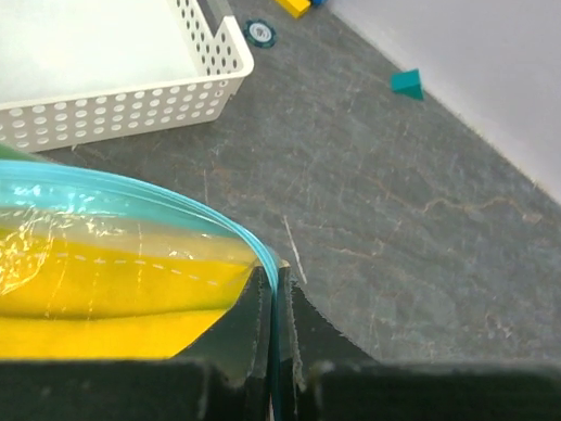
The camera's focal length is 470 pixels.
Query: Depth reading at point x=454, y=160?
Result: Approx. 58.4 cm
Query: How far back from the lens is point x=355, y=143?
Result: Approx. 53.1 cm
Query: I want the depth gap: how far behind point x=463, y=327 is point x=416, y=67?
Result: Approx. 13.6 cm
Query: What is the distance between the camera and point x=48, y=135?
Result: Approx. 37.2 cm
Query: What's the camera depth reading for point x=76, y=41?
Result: Approx. 44.8 cm
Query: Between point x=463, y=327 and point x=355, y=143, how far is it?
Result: Approx. 22.9 cm
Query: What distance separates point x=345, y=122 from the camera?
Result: Approx. 54.0 cm
